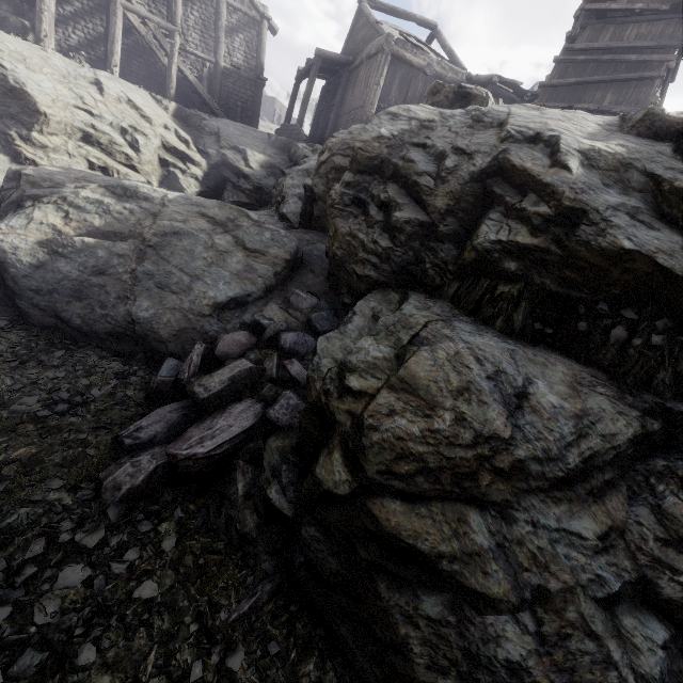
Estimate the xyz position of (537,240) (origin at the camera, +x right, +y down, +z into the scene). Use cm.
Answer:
(252, -130, 439)

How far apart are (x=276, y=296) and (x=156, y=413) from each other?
3454 mm

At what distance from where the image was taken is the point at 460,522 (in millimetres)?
3096

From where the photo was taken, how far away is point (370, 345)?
4.01 meters

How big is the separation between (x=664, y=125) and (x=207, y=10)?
22932mm

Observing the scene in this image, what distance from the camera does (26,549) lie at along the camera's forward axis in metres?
3.51

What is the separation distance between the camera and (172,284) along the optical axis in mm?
6973

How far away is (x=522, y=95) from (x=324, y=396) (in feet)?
71.5

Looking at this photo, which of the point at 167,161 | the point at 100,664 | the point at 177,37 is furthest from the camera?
the point at 177,37

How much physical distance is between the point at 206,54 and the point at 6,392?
2162cm

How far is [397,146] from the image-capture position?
6.51 m

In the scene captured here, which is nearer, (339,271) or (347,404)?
(347,404)

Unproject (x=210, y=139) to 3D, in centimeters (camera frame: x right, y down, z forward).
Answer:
(-620, -959, 1619)

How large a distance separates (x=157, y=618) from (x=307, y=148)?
17825 mm

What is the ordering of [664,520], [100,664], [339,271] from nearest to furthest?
1. [100,664]
2. [664,520]
3. [339,271]

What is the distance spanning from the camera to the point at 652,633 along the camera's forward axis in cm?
291

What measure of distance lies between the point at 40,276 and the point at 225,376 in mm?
4612

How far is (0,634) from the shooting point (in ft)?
9.52

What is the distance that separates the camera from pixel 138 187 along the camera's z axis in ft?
24.9

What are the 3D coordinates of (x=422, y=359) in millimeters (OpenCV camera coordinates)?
(843, 184, 3572)

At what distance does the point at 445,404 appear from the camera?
3322 mm

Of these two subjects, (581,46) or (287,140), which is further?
(287,140)

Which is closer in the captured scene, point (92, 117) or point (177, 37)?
point (92, 117)
